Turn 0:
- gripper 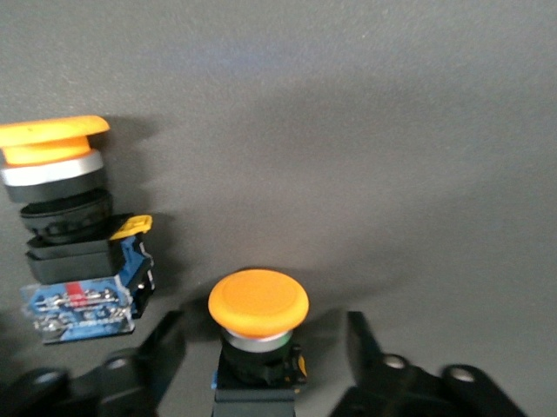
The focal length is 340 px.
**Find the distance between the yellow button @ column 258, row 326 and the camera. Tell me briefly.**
Maybe 120mm.

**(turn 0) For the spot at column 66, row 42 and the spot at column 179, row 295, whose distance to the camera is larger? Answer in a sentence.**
The spot at column 179, row 295 is further.

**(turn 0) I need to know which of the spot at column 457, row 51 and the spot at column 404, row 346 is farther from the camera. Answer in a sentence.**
The spot at column 404, row 346 is the more distant one.

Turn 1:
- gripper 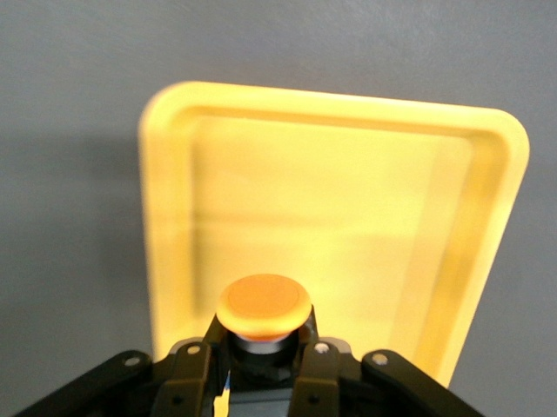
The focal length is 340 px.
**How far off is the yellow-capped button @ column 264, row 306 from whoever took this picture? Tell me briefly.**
127mm.

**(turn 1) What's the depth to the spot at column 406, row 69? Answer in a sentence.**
Its depth is about 240mm.

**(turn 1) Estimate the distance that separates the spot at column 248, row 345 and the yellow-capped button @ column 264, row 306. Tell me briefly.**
About 15mm, straight-line.

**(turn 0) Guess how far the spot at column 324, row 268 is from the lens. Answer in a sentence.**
It's roughly 151mm from the lens.

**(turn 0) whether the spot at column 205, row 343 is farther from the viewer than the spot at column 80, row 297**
yes

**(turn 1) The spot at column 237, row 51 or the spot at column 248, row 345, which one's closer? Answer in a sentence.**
The spot at column 248, row 345 is in front.

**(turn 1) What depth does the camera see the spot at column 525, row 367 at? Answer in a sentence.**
It's about 356mm away.

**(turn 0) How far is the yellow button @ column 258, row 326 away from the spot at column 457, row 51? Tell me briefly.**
Roughly 129mm.

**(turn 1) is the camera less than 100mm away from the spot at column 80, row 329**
no

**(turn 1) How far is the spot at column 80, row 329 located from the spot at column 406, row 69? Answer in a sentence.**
I'd say 352mm.

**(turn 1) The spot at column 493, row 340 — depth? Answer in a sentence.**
The spot at column 493, row 340 sits about 340mm away.

